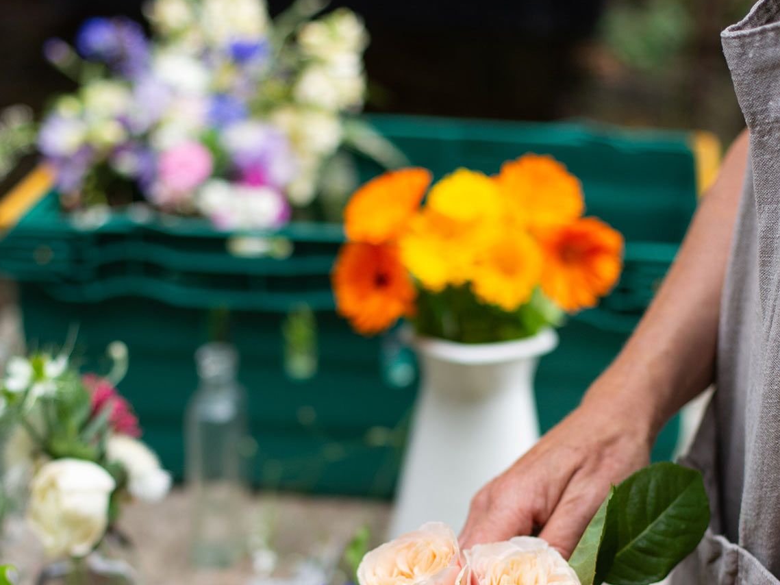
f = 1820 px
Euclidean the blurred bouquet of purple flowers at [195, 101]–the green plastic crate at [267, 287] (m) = 0.19
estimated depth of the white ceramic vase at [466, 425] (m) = 1.25
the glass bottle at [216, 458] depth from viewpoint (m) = 1.42
